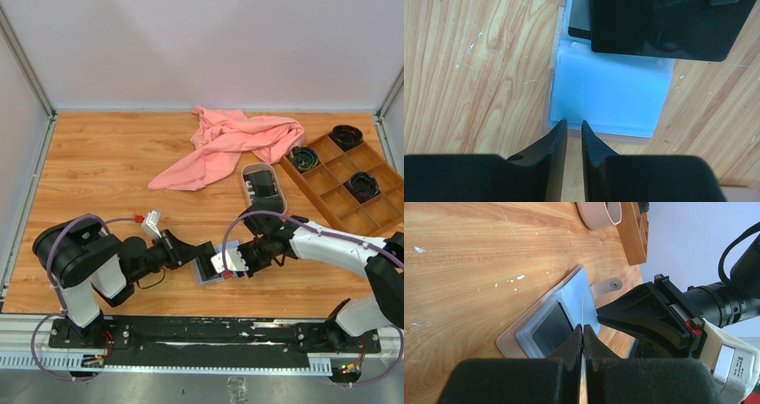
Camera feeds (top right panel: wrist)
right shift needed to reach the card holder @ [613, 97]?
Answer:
yes
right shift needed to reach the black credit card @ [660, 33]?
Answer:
yes
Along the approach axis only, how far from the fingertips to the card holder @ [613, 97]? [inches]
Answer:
0.6 in
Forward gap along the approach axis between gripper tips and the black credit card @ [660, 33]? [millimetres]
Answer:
17 mm
